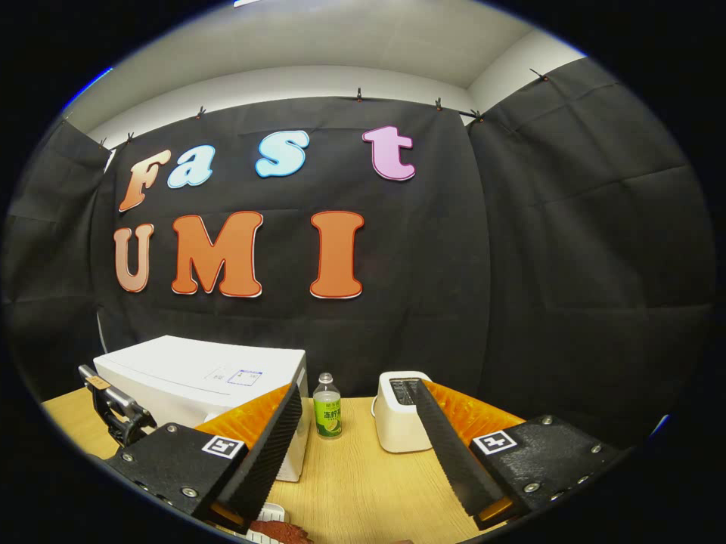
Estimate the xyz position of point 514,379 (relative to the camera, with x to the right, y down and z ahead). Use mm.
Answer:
(504, 396, 609)

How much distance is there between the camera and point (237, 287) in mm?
674

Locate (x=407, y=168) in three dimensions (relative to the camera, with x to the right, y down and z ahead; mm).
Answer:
(162, -416, 781)

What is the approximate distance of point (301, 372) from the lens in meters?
0.442

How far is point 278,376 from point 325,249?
458 millimetres

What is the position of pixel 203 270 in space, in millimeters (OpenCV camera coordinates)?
(-514, -10, 658)

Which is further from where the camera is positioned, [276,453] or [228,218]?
[228,218]

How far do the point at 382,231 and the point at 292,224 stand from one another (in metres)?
0.281

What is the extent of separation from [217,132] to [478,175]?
1077mm

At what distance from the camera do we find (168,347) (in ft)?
1.296

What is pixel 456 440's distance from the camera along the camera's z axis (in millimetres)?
72

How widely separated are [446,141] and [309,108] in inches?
22.90

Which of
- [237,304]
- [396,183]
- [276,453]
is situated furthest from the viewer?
[396,183]

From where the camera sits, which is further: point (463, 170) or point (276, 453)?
point (463, 170)

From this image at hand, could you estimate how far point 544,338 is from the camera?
0.552m

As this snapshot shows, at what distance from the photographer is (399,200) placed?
0.766 m

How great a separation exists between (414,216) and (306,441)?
0.784 metres

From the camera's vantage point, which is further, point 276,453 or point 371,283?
point 371,283

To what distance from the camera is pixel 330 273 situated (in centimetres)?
71.8

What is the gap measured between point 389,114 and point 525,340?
3.531ft

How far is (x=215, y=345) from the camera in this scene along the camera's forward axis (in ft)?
1.558

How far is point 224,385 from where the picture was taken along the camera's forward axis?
287 millimetres

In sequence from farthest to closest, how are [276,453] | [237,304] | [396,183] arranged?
[396,183] → [237,304] → [276,453]
